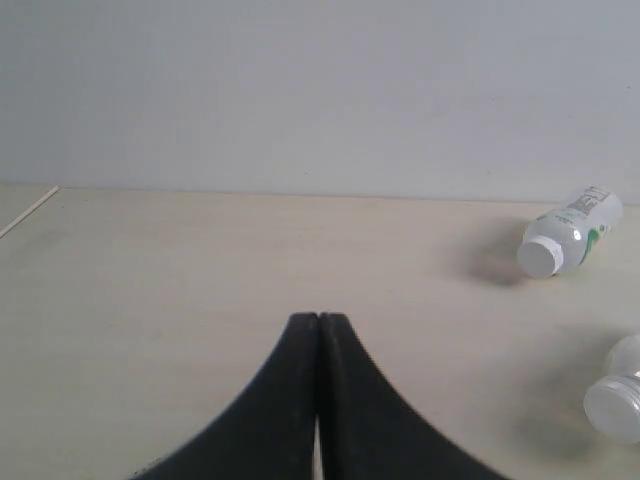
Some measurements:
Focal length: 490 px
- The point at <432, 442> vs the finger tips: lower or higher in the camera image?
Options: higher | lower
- lower
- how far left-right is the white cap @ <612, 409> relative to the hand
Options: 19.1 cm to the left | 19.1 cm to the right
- 19.1 cm to the right
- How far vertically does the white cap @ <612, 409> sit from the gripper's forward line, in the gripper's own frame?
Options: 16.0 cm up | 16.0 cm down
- 16.0 cm down
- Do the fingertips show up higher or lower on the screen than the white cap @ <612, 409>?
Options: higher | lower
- higher
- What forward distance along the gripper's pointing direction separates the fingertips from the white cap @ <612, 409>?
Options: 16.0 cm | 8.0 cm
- 16.0 cm
